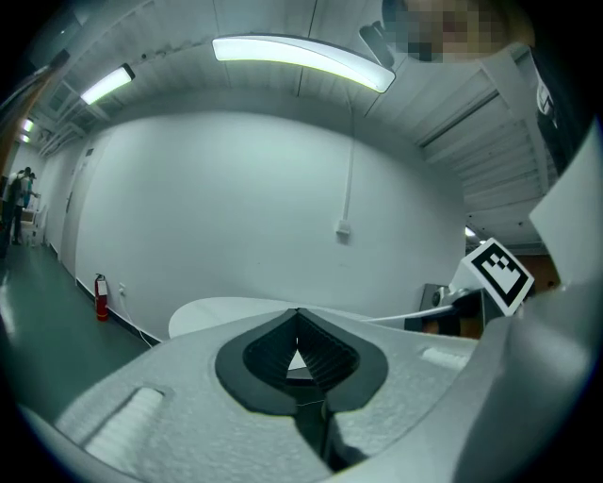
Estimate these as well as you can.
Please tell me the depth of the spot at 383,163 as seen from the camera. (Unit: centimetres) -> Estimated at 116.9 centimetres.
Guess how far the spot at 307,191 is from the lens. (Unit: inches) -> About 40.3 inches.
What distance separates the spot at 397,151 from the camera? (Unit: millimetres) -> 1221 millimetres or so.
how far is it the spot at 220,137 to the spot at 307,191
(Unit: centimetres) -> approx 88.4 centimetres
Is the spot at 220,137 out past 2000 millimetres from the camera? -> No
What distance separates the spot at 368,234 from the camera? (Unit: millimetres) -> Somewhere near 1072 millimetres.
